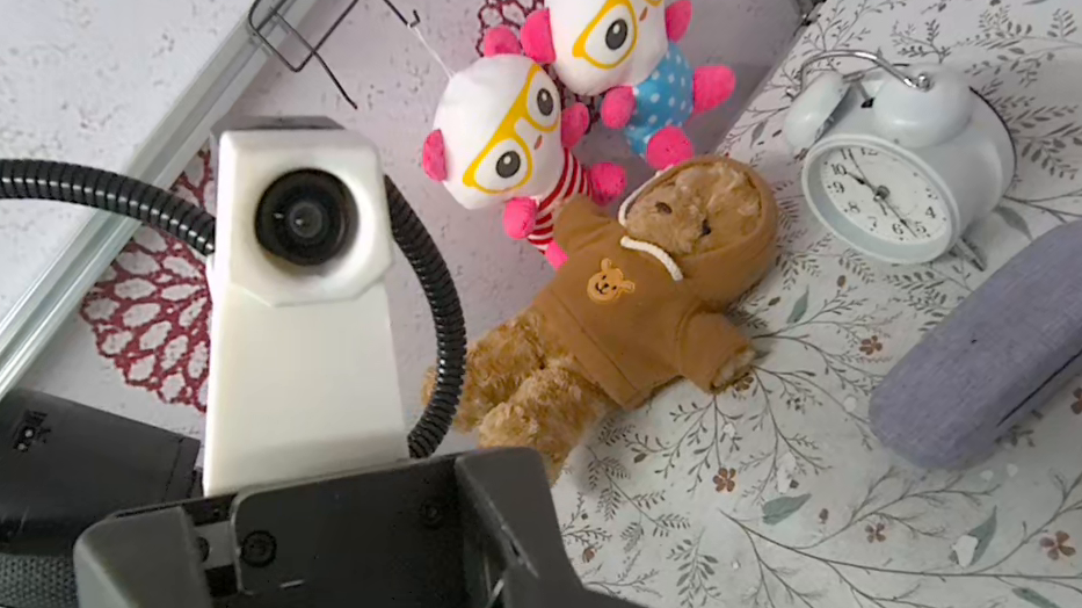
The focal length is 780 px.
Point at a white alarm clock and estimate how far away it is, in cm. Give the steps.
Position in the image: (906, 146)
Edges: (789, 109), (995, 203)
Size in pixels = sqrt((995 - 789)**2 + (203 - 109)**2) = 226 px
True size ~ 13.0 cm
Depth = focal length * true size / size in pixels = 780 * 13.0 / 226 = 44.9 cm
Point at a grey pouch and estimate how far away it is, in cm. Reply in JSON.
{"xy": [1060, 301], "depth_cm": 40.5}
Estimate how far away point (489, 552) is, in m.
0.165
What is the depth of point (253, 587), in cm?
15.2
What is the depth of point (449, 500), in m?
0.174
